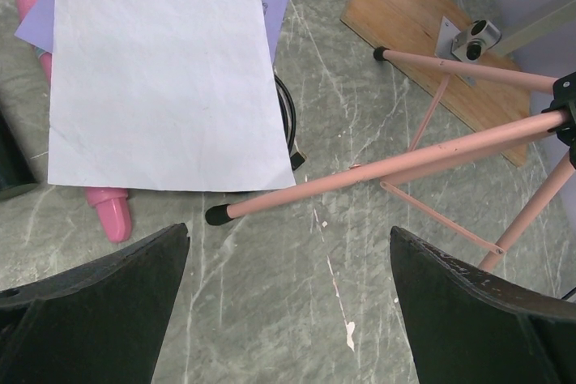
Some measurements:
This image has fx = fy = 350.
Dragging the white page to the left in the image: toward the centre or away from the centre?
Away from the centre.

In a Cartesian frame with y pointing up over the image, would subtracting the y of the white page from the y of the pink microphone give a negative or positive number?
Negative.

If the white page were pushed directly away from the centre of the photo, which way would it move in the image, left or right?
Left.

